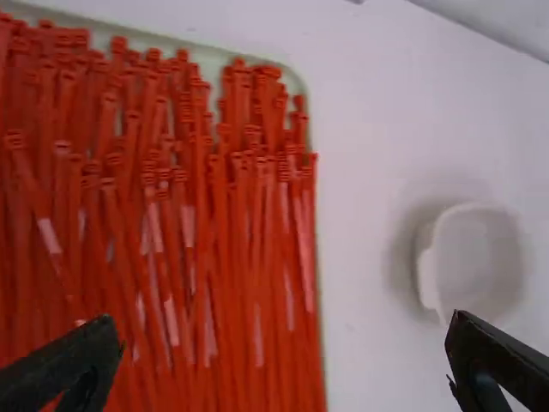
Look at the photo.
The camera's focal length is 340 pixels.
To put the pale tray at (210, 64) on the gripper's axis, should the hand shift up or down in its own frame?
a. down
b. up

b.

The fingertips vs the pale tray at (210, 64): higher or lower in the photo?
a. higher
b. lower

b.

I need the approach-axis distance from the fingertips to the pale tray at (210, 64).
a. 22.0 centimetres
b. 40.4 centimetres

a.

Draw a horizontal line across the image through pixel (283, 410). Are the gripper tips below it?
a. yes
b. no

b.

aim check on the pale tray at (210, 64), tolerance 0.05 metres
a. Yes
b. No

b.

